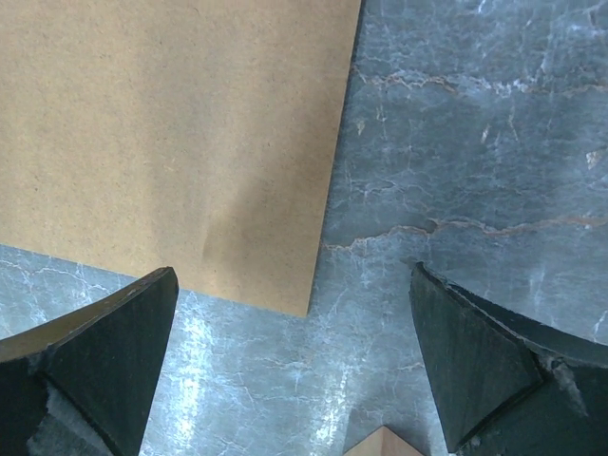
### Is the brown board at [118, 125] within a radius of 13 centimetres around the gripper fingertips? Write 1 for yes and 0 for no.
1

